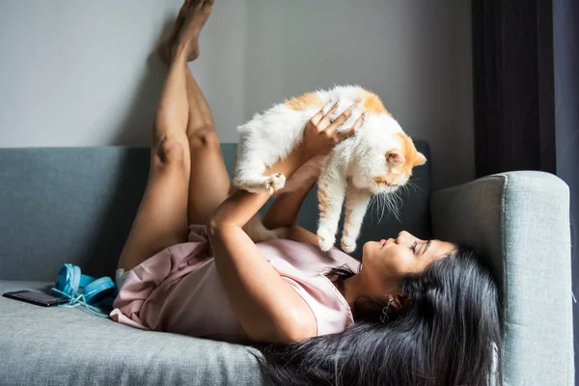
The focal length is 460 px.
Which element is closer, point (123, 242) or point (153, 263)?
point (153, 263)

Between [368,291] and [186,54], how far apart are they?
1.10 meters

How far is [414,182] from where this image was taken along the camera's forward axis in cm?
163

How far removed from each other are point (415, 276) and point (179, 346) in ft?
1.68

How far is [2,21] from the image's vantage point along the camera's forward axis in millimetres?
1771

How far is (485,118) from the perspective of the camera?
1569 mm

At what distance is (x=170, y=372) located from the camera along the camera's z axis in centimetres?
85

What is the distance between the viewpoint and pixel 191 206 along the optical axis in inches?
57.5

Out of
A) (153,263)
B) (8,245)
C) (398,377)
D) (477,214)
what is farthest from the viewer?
(8,245)

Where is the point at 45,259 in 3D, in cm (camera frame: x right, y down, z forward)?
(-85, 23, 161)

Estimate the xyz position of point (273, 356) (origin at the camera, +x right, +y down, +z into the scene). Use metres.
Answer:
(-0.03, 0.31, 0.86)

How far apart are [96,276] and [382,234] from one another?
102 centimetres

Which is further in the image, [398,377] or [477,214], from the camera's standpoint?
[477,214]

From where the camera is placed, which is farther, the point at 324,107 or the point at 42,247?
the point at 42,247

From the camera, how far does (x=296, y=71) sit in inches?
72.5

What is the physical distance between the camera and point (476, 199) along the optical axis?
3.44 feet

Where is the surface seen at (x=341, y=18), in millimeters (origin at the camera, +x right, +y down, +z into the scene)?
(204, -689, 1818)

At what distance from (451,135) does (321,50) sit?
0.61 metres

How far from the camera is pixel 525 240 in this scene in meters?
0.86

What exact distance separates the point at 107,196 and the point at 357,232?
3.20ft

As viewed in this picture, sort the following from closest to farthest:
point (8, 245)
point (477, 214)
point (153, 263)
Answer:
point (477, 214), point (153, 263), point (8, 245)

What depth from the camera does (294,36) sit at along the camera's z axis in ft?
6.03

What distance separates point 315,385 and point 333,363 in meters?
0.05
